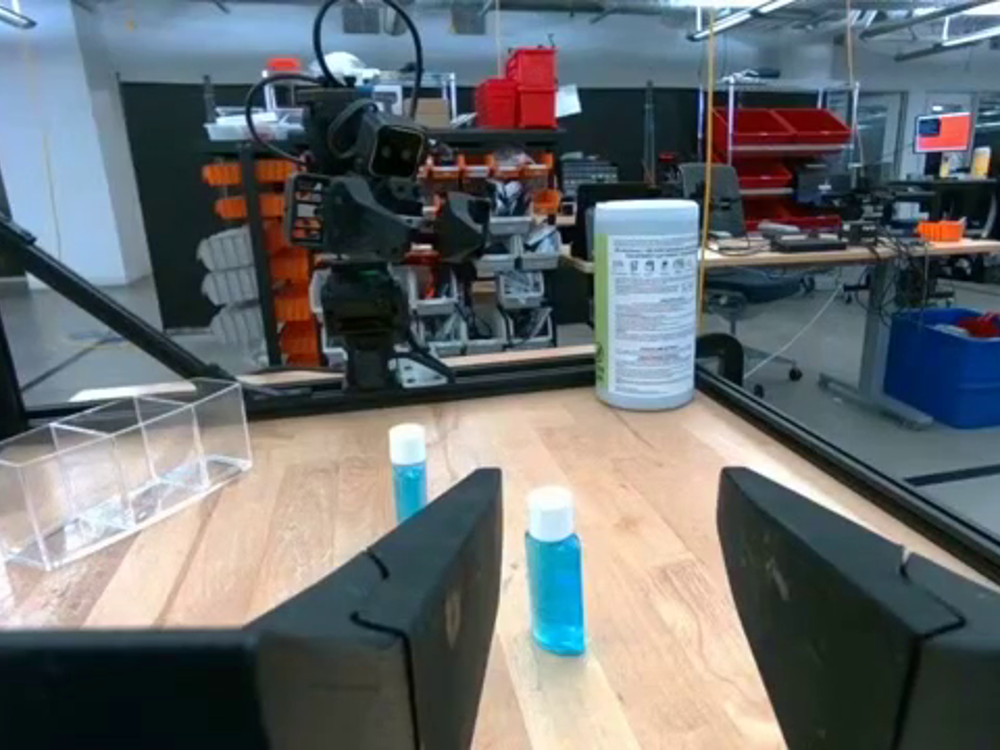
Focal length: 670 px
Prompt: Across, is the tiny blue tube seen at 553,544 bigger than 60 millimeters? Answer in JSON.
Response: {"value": false}

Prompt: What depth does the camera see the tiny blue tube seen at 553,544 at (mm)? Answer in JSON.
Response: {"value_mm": 336}

